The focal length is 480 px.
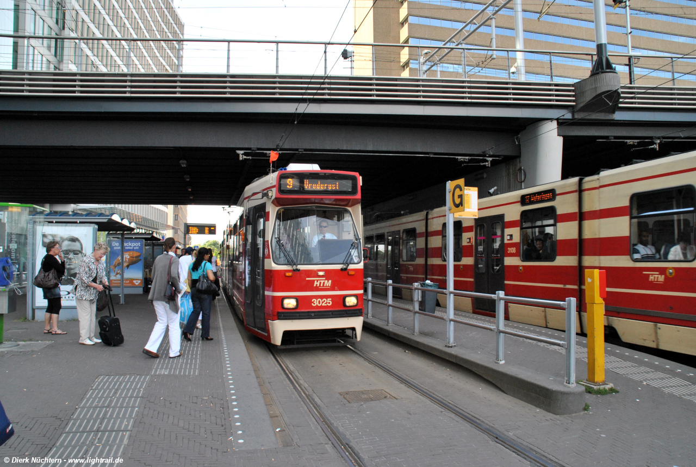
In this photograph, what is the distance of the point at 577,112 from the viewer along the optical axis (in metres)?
16.1

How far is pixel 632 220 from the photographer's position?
26.4 ft

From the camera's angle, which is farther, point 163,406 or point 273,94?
point 273,94

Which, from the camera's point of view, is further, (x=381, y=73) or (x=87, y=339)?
(x=381, y=73)

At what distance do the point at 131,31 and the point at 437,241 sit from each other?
53.1m

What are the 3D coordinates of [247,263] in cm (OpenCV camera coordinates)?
(-205, 62, 973)

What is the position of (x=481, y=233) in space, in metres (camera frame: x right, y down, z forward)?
(3.52, 0.00, 12.54)

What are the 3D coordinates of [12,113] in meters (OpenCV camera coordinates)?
(-10.59, -3.79, 15.01)

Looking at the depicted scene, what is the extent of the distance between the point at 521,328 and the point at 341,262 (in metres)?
3.83

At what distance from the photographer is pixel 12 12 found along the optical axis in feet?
103

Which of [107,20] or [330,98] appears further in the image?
[107,20]

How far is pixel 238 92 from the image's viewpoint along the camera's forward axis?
15.3m

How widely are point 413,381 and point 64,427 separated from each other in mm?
4273

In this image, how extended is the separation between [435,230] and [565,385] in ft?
32.0

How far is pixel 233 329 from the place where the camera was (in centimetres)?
1085

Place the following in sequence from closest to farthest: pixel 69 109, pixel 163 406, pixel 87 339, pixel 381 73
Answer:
pixel 163 406 < pixel 87 339 < pixel 69 109 < pixel 381 73

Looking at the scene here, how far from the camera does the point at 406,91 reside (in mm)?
15648

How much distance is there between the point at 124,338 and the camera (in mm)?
9062

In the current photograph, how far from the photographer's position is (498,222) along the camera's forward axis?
38.7ft

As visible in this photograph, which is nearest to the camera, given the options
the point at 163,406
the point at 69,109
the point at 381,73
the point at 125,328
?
the point at 163,406

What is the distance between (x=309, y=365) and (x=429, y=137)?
37.7 feet

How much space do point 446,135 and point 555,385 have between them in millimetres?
13074

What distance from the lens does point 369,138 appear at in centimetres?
1697
